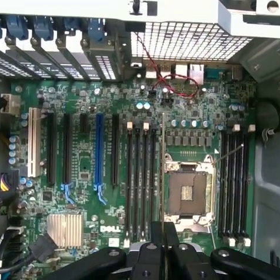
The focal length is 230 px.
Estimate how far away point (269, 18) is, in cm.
17.0
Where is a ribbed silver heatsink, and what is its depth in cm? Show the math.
Pixel: (64, 229)
Opposite edges: (46, 230), (83, 230)
Size in the image = 83 - 46 = 37 px
True size: about 4.6 cm
Distance = focal length * true size / size in the image = 230 * 4.6 / 37 = 28.6 cm
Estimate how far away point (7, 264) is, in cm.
26.9
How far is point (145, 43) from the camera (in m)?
0.221
